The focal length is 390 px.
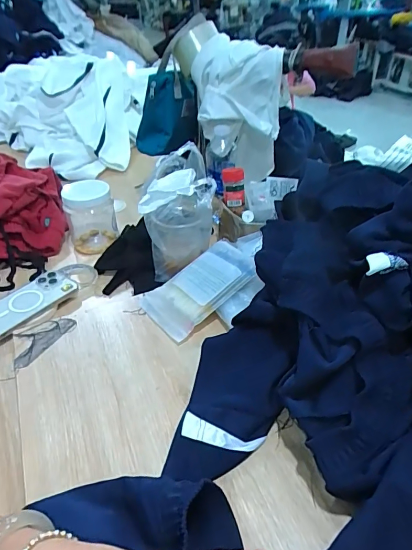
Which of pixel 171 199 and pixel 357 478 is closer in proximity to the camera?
pixel 357 478

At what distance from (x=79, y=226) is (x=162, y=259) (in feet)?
0.92

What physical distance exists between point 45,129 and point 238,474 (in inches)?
43.98

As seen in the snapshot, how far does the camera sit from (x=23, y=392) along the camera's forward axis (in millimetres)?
488

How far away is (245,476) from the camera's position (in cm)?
40.4

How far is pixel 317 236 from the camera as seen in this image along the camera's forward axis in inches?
18.20

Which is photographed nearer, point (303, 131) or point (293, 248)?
point (293, 248)

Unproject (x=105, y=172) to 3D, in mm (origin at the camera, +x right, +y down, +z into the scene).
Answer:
(-279, -285, 1082)

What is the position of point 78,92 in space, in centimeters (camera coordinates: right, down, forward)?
(-37.2, -53.1, 113.5)

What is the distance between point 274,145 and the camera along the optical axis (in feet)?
2.81

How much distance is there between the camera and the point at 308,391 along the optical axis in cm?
40.4

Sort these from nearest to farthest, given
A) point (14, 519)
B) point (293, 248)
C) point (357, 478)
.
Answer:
point (14, 519) → point (357, 478) → point (293, 248)

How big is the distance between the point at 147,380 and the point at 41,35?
6.553ft

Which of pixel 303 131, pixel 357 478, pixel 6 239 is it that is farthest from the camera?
pixel 303 131

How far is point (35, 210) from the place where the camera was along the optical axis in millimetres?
783

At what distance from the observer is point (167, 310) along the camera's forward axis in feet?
1.89

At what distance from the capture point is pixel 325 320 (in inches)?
15.58

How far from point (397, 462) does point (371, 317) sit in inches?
4.96

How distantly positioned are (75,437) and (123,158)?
3.086ft

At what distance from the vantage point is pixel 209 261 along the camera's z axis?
0.62 m

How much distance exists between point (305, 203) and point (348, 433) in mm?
269

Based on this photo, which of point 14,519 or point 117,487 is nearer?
point 14,519

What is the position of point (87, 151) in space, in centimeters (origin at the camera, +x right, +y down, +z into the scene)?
(-32.6, -33.8, 107.1)
